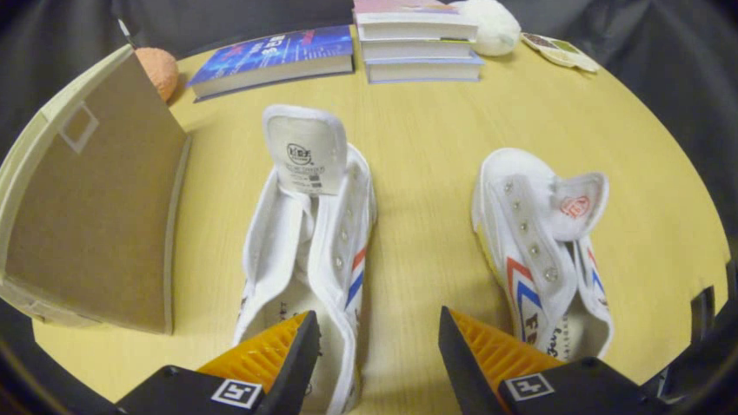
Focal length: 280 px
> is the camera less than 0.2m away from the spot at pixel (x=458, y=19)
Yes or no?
no
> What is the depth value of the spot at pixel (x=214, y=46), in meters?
Roughly 0.605m.
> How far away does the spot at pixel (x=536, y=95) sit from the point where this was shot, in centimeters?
35.1cm, roughly.
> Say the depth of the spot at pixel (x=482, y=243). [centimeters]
20.1cm from the camera.
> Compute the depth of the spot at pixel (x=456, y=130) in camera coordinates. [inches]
Maybe 11.8in.
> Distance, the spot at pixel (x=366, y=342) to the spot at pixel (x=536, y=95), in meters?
Somewhere around 0.437m.
